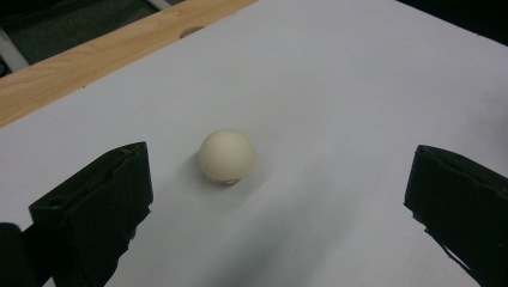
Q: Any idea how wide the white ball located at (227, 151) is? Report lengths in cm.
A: 3.8 cm
